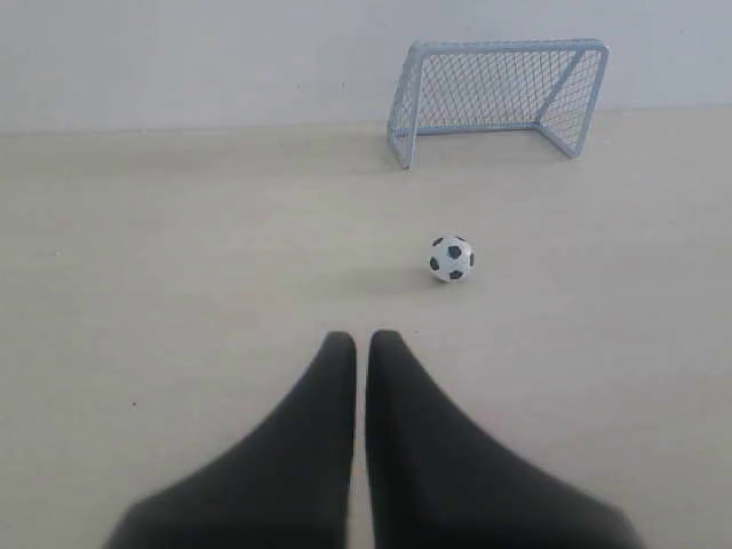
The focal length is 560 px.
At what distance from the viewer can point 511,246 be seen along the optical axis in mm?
478

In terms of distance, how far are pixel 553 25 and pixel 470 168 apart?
8.28 inches

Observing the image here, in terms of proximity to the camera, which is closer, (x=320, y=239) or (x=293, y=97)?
(x=320, y=239)

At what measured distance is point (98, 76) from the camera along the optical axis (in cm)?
59.6

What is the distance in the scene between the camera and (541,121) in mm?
682

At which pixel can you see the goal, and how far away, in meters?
(498, 96), 0.668 meters

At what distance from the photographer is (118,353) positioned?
0.362 m

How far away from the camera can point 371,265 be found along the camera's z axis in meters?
0.449

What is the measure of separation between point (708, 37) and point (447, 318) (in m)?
0.562

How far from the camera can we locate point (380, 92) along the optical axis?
66.6 centimetres

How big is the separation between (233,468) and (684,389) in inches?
14.25

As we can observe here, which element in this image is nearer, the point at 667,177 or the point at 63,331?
the point at 63,331

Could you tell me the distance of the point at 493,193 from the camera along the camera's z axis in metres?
0.553

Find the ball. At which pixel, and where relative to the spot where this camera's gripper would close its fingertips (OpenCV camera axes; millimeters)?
(452, 257), offset (63, -25, 290)

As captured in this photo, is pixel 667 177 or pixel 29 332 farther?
pixel 667 177

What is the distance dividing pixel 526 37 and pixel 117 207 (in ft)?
1.588

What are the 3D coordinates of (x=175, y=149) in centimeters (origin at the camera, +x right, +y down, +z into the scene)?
(-20.5, -10.9, 61.5)

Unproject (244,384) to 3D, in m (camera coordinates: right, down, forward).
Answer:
(-0.073, 0.083, 0.344)

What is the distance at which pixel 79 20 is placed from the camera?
558 millimetres
